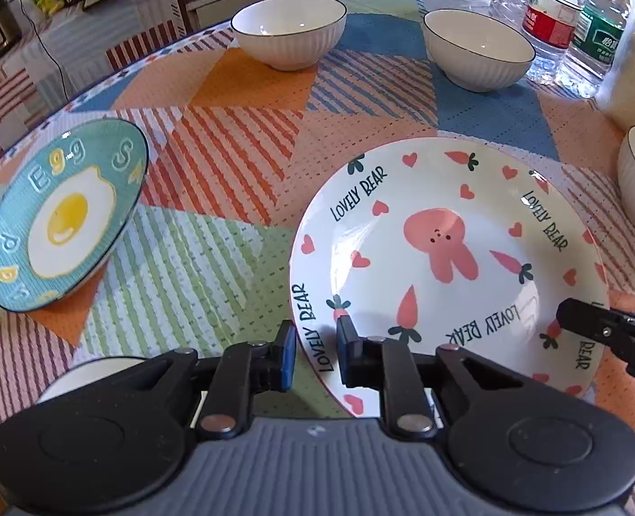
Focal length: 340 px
The spot at pixel (548, 75) sits two hundred ninety millimetres from the camera.
The estimated depth of the spot at pixel (540, 323) from the camera is one hundred seventy-six millimetres.
Of the spot at pixel (395, 374) and the spot at pixel (359, 240), the one nearer the lens is the spot at pixel (395, 374).
Relative to the camera, the spot at pixel (177, 79) sits at a depth of three hundred thirty millimetres.
